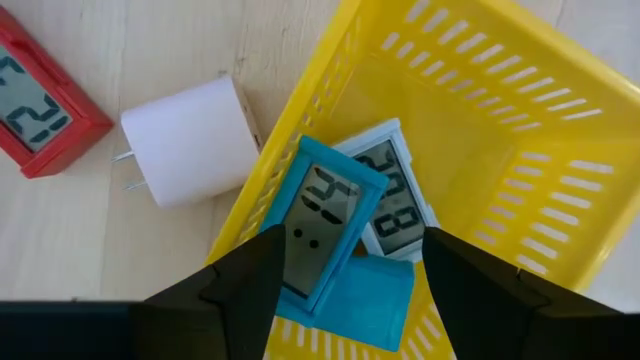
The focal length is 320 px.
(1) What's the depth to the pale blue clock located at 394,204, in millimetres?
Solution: approximately 137 mm
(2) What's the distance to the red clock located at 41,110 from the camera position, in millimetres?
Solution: approximately 125 mm
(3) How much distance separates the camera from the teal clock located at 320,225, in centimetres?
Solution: approximately 11.8 cm
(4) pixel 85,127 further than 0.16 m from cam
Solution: nope
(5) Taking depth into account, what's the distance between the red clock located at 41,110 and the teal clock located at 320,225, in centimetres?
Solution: approximately 11.8 cm
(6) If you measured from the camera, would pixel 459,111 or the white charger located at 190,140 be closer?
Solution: the white charger located at 190,140
